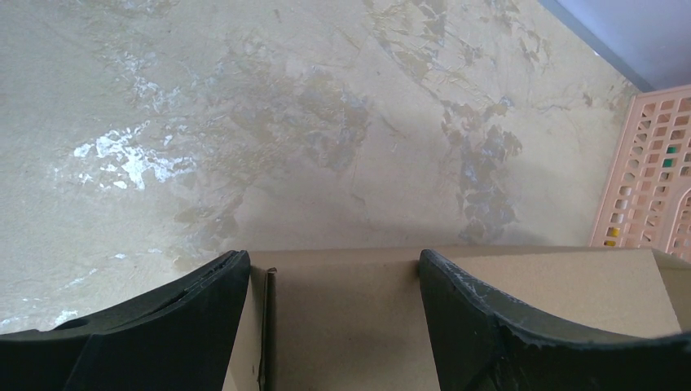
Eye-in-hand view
relative depth pixel (x=581, y=42) wrt pixel (x=210, y=204) (cm): 19.0
nearest pick (pixel (x=525, y=162), pixel (x=226, y=213)): pixel (x=226, y=213)
pixel (x=22, y=28) observed depth (cm): 22.8
